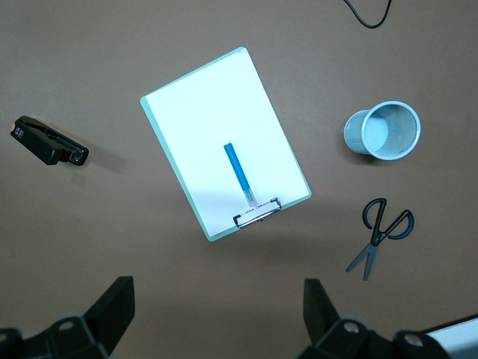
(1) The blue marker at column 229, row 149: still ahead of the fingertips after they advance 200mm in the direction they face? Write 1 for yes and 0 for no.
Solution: 1
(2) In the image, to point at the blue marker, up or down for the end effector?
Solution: Shift up.
